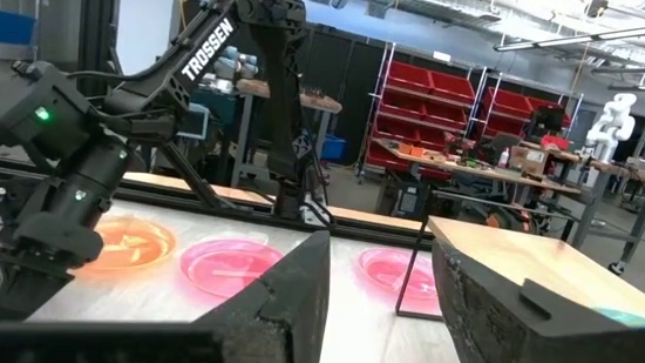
The camera sees point (559,152) at a depth of 3.45 m.
The z-distance from the camera to the shelf near (549,271) is 0.37 m.
The direct distance between point (559,152) and the shelf near (549,271) works out to 3.69 m.
For point (578,12) versus point (18,75), the deeper object is point (578,12).
A string stretched from point (20,46) to point (430,26) would measure 4.44 m.
